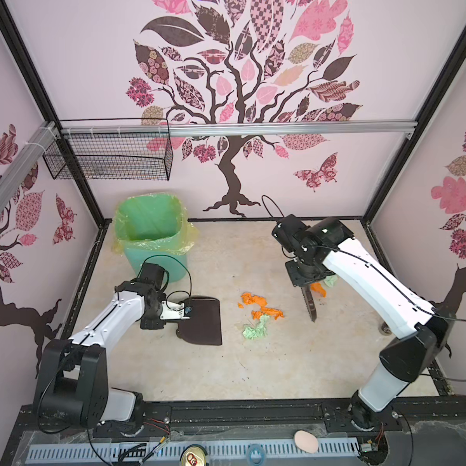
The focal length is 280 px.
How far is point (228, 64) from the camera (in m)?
0.81
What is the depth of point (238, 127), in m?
0.95
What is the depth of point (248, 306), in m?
0.97
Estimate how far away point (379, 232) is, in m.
1.22
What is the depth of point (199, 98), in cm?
88.3
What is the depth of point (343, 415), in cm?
75.0
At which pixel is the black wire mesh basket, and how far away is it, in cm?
(87, 149), 95.2 cm
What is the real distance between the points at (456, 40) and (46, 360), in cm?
121.5
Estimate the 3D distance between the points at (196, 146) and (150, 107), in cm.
19.9
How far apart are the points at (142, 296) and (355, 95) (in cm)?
87.2
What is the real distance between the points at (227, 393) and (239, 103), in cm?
88.1
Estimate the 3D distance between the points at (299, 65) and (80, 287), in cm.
106.1
